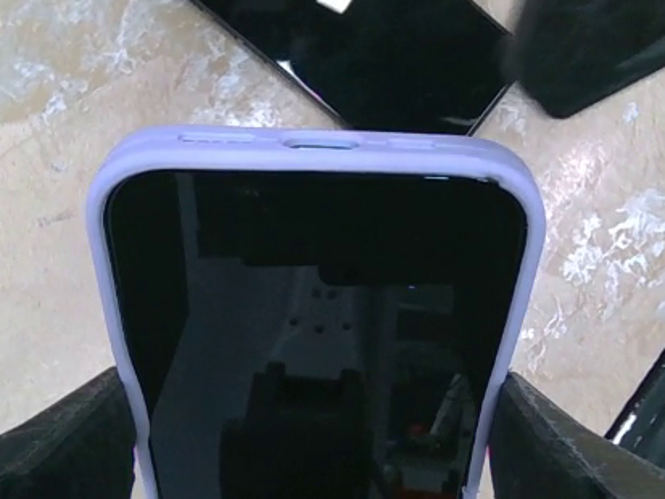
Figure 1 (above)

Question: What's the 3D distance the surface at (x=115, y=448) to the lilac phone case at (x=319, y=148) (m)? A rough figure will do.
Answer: 0.07 m

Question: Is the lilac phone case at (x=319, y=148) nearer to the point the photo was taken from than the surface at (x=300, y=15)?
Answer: yes

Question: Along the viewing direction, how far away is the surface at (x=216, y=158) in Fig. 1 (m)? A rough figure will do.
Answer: 0.10 m

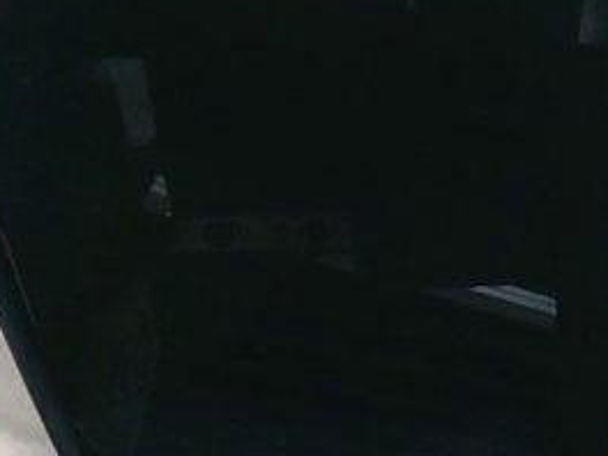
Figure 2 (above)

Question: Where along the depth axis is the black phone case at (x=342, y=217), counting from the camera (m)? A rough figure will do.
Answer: 0.11 m

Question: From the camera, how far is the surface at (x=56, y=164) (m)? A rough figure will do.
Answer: 0.11 m

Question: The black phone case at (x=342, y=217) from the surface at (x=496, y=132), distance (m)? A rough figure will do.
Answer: 0.02 m

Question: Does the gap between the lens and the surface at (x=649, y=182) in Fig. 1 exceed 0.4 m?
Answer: no

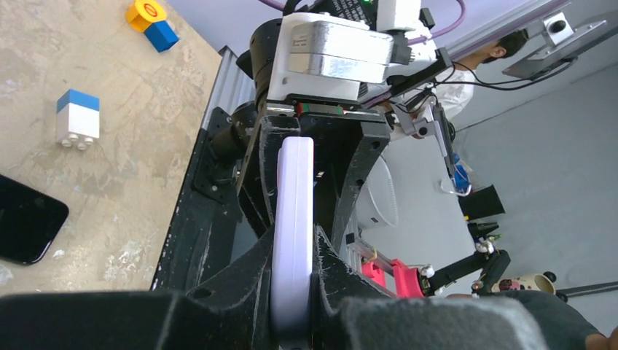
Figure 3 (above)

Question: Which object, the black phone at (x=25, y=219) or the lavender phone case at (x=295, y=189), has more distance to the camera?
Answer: the black phone

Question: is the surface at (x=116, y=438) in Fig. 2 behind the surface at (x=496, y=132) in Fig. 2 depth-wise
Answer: yes

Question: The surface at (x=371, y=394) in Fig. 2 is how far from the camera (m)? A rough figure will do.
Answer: 0.12 m

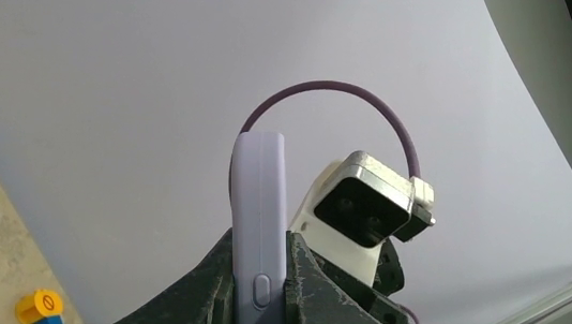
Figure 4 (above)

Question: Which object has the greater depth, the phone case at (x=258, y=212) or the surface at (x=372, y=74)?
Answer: the surface at (x=372, y=74)

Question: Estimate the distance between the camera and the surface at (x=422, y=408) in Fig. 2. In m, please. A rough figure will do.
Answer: 0.12 m

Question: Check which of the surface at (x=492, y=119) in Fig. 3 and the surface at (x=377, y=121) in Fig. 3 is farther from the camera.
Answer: the surface at (x=492, y=119) in Fig. 3

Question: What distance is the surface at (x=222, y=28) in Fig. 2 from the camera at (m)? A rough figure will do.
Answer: 0.10 m

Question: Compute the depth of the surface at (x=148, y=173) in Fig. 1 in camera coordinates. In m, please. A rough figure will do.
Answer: 0.10 m

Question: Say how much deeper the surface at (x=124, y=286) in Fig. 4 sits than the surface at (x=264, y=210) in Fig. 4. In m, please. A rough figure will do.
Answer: 0.71 m

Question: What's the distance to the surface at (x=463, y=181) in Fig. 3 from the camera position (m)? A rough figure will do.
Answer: 2.65 m

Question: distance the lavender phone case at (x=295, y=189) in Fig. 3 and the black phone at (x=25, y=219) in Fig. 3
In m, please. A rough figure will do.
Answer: 0.34 m

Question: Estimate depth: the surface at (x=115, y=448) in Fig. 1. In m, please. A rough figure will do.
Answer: 0.13 m

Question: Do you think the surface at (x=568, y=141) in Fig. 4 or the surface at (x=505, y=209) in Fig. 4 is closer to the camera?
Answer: the surface at (x=505, y=209) in Fig. 4

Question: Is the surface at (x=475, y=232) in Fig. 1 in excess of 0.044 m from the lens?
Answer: yes

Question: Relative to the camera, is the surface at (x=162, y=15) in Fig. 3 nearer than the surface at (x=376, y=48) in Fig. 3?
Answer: no

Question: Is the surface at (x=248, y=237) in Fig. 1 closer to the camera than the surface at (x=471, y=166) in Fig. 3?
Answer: yes

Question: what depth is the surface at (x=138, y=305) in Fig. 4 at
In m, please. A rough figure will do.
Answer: 0.83 m

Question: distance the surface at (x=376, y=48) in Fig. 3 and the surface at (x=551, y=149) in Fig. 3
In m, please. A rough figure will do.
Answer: 2.99 m

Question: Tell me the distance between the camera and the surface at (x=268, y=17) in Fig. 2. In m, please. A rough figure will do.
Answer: 0.09 m

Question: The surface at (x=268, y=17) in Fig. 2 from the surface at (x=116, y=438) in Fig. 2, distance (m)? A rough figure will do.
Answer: 0.06 m

